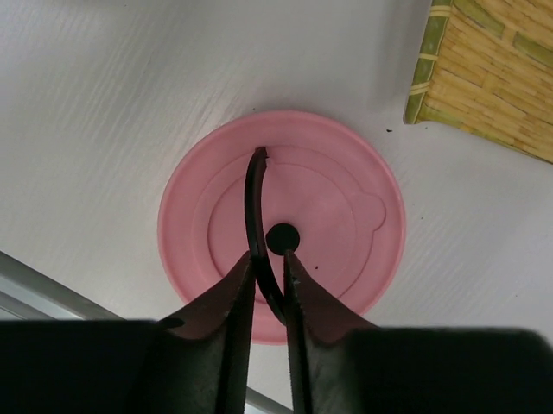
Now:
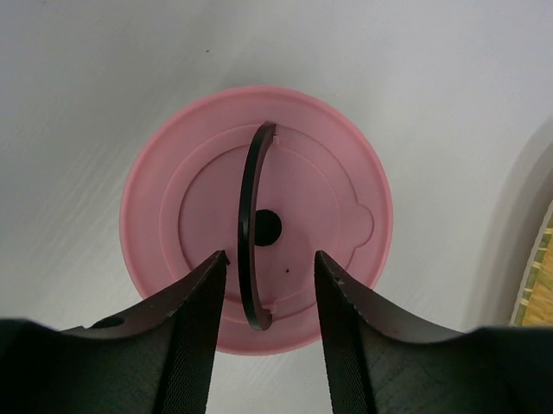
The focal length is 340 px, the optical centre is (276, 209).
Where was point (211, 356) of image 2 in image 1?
on the gripper
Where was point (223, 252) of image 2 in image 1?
on the gripper
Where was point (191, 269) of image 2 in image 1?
on the gripper
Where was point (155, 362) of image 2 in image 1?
on the gripper
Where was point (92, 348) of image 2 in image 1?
on the gripper
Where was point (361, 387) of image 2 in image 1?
on the gripper
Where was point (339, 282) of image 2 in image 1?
on the gripper
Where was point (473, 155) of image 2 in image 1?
out of view
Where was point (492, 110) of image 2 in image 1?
out of view
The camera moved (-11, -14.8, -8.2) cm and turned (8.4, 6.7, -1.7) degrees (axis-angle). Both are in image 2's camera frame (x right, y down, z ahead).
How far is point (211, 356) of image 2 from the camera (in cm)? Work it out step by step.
Match in image 1: it moves with the camera, so can't triangulate
Estimated depth ≈ 11.3 cm
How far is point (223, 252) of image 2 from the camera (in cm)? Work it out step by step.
Match in image 1: it moves with the camera, so can't triangulate
Estimated depth ≈ 14.2 cm
